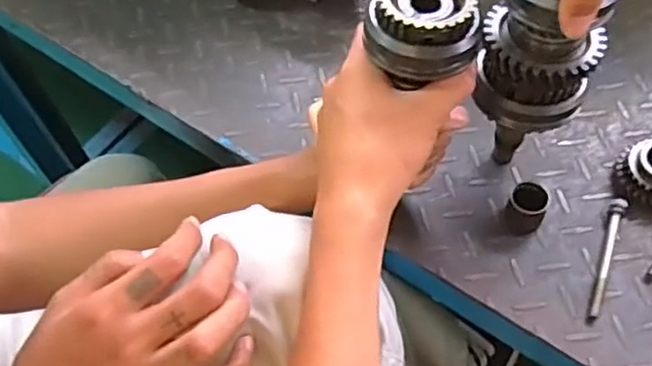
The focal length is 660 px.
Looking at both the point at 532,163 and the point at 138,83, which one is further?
the point at 138,83

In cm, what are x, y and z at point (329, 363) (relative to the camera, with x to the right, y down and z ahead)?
(0.2, 9.1, 32.7)

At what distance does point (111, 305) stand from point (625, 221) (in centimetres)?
38.0

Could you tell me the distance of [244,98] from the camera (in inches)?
23.56

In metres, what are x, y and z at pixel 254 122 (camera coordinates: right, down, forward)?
(-0.064, -0.054, 0.582)

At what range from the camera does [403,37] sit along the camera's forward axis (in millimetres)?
373

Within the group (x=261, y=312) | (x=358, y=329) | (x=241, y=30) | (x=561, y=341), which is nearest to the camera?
(x=358, y=329)

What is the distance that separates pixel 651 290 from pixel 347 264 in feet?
0.843

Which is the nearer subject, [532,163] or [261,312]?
[261,312]

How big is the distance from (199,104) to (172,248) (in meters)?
0.257

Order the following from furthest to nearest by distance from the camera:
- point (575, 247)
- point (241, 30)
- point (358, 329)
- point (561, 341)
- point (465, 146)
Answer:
point (241, 30) → point (465, 146) → point (575, 247) → point (561, 341) → point (358, 329)

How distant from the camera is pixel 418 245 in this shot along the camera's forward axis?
505 mm

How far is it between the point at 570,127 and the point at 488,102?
0.127 metres

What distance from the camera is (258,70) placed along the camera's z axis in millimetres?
615

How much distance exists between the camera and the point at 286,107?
0.588m

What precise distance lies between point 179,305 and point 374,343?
0.105m

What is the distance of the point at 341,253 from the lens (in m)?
0.353

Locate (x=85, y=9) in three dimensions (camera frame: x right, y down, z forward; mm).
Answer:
(-248, -180, 680)

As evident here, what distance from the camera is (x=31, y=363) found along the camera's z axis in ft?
1.195

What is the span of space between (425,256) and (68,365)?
26.3 centimetres

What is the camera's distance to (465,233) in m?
0.510

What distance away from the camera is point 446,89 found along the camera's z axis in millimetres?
399

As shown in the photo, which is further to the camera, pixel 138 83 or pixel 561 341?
pixel 138 83
